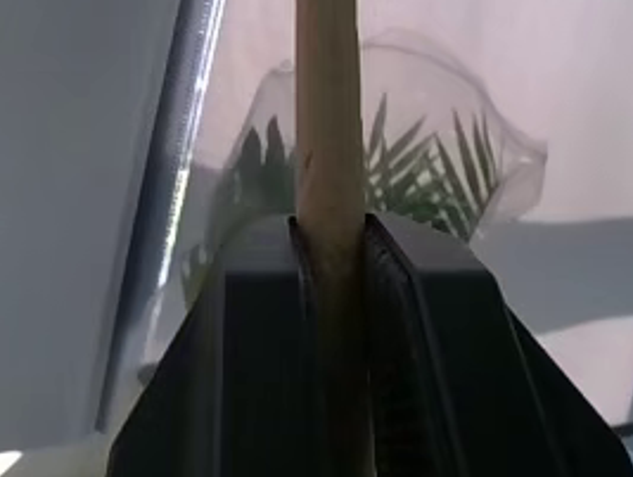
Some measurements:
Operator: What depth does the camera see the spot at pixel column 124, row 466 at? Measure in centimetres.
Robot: Looks like 6.6 centimetres.
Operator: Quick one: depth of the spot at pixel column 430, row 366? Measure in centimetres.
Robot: Roughly 7.0 centimetres from the viewpoint.
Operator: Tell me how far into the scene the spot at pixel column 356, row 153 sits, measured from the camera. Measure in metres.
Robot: Maybe 0.098 metres.
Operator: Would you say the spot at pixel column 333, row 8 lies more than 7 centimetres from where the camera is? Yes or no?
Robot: yes
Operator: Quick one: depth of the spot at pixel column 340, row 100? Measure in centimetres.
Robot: 10.0 centimetres, roughly.
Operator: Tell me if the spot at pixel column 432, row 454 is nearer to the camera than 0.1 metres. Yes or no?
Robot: yes
